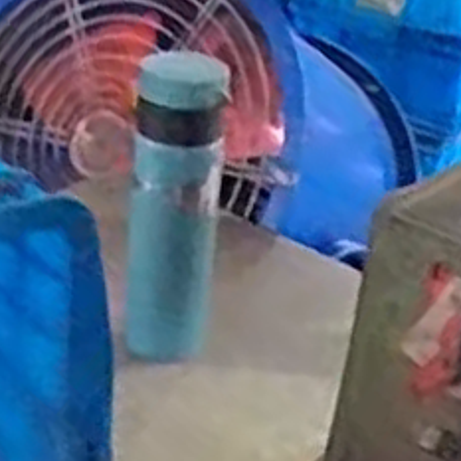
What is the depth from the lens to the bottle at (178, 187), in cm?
90.3
